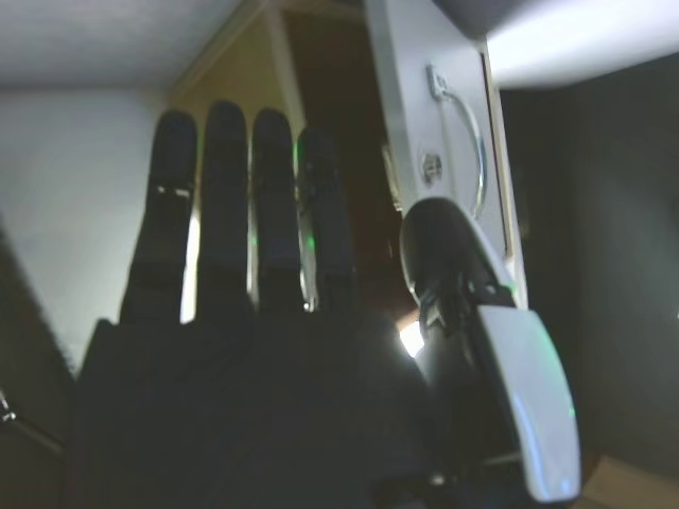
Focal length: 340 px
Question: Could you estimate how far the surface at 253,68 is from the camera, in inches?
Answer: 9

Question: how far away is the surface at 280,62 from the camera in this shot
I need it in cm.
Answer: 21

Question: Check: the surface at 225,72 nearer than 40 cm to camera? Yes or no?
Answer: yes

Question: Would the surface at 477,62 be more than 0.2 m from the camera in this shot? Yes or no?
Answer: yes

